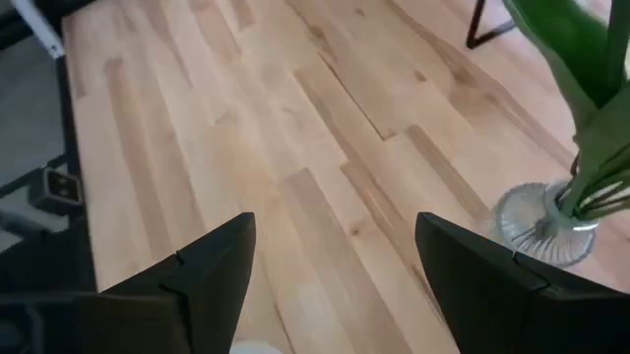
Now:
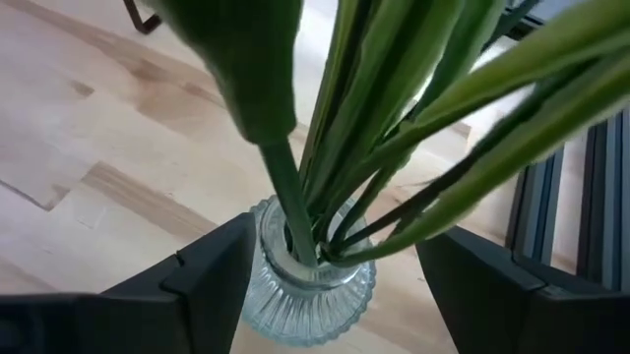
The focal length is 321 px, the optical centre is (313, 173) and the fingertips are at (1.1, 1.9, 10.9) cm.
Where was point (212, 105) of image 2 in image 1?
[499, 112]
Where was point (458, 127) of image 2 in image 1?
out of view
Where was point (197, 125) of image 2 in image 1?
[483, 122]
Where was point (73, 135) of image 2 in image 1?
[406, 104]
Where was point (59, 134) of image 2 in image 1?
[399, 101]
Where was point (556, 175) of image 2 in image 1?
out of view
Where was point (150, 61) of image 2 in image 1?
[467, 70]
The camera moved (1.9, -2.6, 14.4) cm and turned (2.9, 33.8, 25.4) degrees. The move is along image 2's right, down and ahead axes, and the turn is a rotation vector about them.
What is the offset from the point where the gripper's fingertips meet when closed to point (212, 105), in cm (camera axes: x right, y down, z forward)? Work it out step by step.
Match in image 1: (499, 112)
Lens distortion: small
With the camera's turn undone = (499, 112) rotated by (-2.9, -33.8, -25.4) degrees = (263, 109)
Shift in x = 263 - 212 = 51 px
Pixels from centre = 263 - 313 = -50 px
Depth = (focal length * move right - pixels from centre * move ahead) / shift = (321 * 1.9 - (-50) * 14.4) / 51 = (609.9 - (-720)) / 51 = 1329.9 / 51 = 26.1 cm
Right of the camera = (x - centre x) * depth / focal length = (212 - 313) * 26.1 / 321 = -8.2 cm
Down from the camera = (y - centre y) * depth / focal length = (105 - 173) * 26.1 / 321 = -5.5 cm
Offset = (right, down, depth) - fingertips = (-8.2, -5.5, 26.1) - (1.1, 1.9, 10.9) = (-9.3, -7.4, 15.2) cm
Between the fingers? no
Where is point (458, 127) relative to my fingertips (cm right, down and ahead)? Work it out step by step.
Match in image 1: out of view, so can't triangulate
Depth by eye ~ 27.4 cm
Right of the camera = (x - centre x) * depth / focal length = (458 - 313) * 27.4 / 321 = 12.4 cm
Down from the camera = (y - centre y) * depth / focal length = (127 - 173) * 27.4 / 321 = -3.9 cm
Offset = (right, down, depth) - fingertips = (12.4, -3.9, 27.4) - (1.1, 1.9, 10.9) = (11.3, -5.8, 16.5) cm
Between the fingers? no
